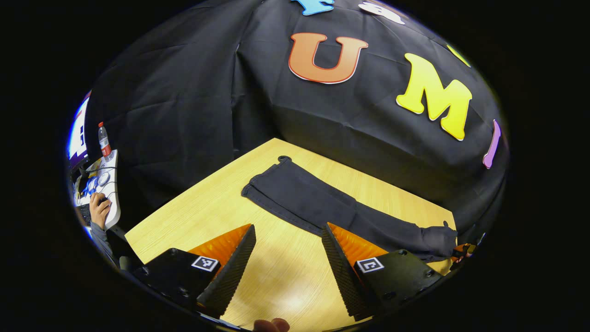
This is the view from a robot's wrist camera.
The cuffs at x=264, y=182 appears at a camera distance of 395 mm.
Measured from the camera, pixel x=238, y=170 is 449 mm away.
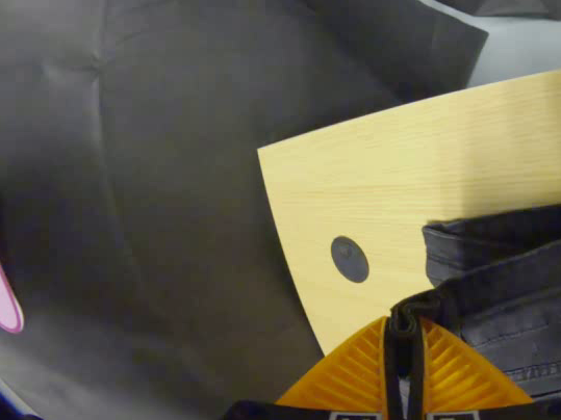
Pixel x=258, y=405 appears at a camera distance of 77 mm.
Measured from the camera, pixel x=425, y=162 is 214 mm away.
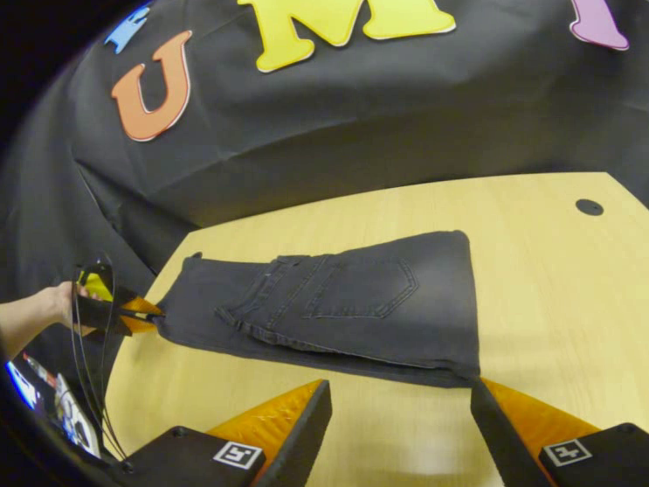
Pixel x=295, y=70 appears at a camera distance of 413 mm.
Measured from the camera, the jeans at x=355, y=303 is 310 mm away.
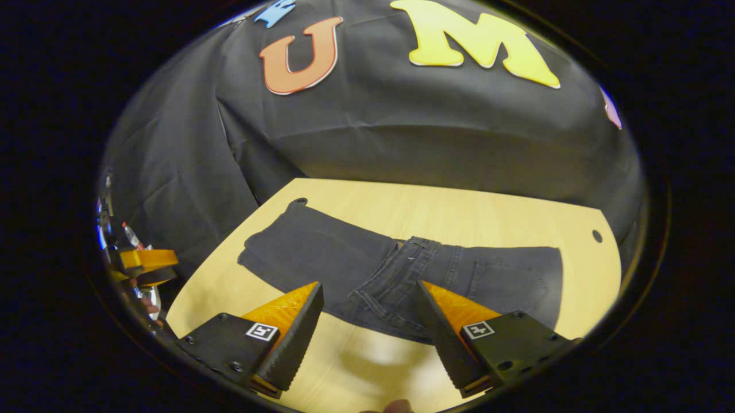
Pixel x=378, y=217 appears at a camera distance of 394 mm.
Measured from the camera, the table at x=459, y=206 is 377 mm away.
